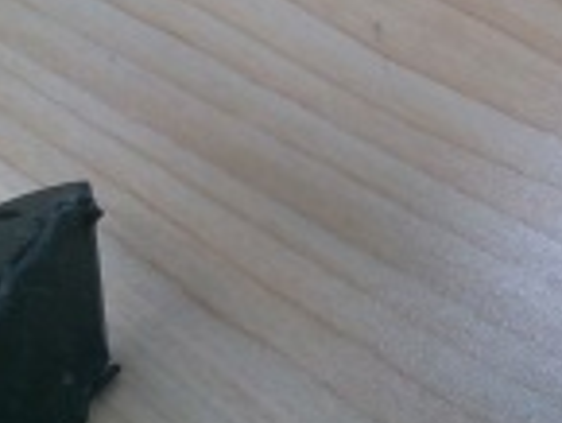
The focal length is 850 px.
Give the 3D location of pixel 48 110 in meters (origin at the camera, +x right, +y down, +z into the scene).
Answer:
(-0.032, -0.014, 0.121)

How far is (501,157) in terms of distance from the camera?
113 mm

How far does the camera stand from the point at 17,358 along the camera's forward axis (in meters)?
0.068

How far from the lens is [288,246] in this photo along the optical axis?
0.359ft

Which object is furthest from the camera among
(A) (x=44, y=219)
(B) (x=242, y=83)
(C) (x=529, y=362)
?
(B) (x=242, y=83)

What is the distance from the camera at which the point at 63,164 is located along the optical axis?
0.117 meters

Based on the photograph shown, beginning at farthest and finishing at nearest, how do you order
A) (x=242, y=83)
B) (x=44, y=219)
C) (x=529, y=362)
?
(x=242, y=83)
(x=529, y=362)
(x=44, y=219)

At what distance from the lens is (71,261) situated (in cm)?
8.0

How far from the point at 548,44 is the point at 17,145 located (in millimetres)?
77

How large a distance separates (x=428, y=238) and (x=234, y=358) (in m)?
0.029

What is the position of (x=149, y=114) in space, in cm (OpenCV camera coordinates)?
(-1.8, -1.4, 12.0)

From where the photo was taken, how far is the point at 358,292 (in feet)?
0.348

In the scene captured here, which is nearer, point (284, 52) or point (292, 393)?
point (292, 393)

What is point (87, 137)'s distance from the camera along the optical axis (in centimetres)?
11.9

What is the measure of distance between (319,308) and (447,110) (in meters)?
0.034

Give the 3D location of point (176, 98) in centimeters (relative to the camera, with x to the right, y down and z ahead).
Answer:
(-1.5, -1.6, 12.1)

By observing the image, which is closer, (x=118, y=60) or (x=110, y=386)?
(x=110, y=386)

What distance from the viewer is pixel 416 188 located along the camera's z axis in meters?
0.112

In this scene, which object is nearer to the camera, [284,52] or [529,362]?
[529,362]

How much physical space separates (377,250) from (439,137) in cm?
1.9

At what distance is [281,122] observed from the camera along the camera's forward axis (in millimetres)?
118

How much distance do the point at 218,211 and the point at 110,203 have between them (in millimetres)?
15
